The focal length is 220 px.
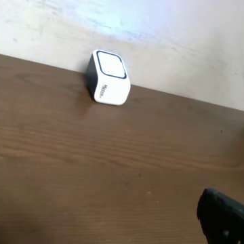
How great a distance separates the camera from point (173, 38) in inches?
25.31

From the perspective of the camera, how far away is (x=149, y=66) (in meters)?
0.672

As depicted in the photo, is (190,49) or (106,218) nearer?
(106,218)

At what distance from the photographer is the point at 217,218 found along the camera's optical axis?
0.286 ft

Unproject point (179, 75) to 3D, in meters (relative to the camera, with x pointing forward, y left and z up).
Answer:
(0.732, -0.179, 0.148)

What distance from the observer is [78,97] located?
49.0 cm

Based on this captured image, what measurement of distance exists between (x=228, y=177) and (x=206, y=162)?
0.052 meters

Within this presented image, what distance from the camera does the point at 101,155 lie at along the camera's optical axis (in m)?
0.371

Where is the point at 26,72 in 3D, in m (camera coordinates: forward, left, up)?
(0.476, 0.217, 0.112)

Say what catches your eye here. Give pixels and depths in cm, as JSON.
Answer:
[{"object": "scanner", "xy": [108, 77], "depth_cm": 48.8}]

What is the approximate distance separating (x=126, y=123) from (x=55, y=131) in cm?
17.5

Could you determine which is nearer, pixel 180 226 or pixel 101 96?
pixel 180 226

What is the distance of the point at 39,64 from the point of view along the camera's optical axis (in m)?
0.534

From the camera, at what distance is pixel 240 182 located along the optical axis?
0.505 meters

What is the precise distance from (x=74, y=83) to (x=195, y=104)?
1.481ft

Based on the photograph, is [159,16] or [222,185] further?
[159,16]

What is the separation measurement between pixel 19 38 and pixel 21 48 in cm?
2.3

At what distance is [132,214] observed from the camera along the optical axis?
0.998 ft
